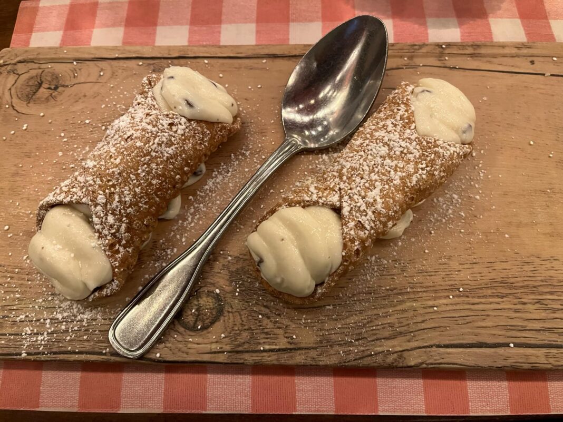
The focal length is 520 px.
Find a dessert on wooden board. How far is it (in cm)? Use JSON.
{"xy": [130, 183], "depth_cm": 21.0}
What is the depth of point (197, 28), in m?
0.306
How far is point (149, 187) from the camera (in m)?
0.214
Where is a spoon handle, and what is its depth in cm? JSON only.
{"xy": [183, 271], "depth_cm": 21.7}
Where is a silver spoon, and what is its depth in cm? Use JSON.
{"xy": [306, 128], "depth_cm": 25.0}
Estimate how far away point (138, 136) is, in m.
0.216
